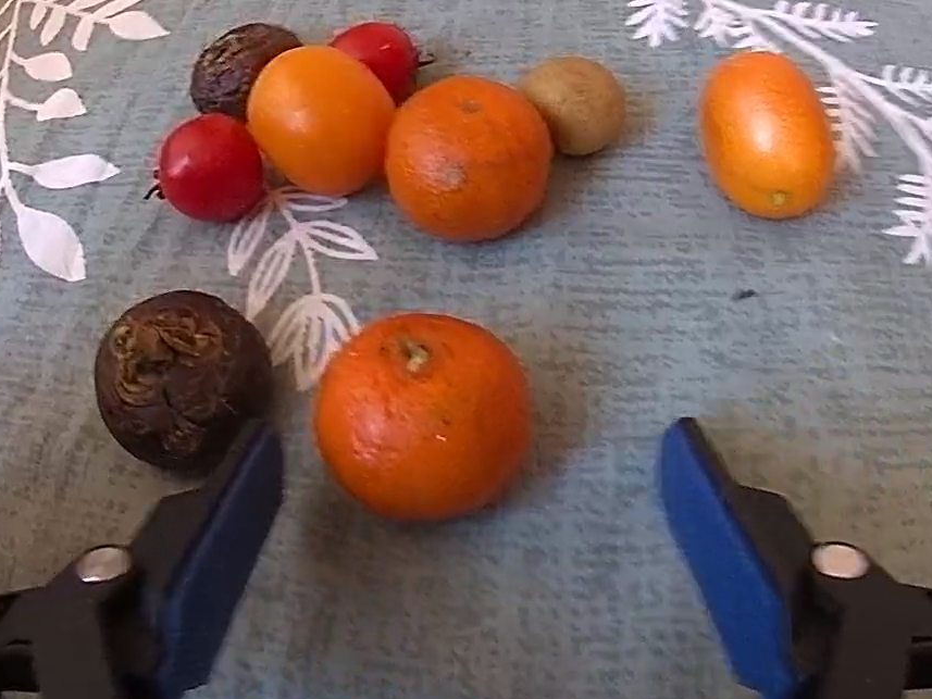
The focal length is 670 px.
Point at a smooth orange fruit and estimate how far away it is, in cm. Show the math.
Pixel: (322, 120)
Endpoints: (302, 190), (335, 48)
Size in pixels = √((335 − 302)² + (190 − 48)²) = 146 px
Real size ≈ 3.8 cm
Depth = focal length × real size / size in pixels = 670 × 3.8 / 146 = 17.4 cm
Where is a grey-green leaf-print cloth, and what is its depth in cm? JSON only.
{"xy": [583, 310], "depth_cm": 14.9}
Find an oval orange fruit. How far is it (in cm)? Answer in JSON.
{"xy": [768, 134], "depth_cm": 14.1}
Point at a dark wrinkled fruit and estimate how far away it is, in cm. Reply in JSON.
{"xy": [181, 375], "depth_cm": 12.6}
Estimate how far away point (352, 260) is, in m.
0.16
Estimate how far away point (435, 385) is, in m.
0.11
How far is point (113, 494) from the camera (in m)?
0.13
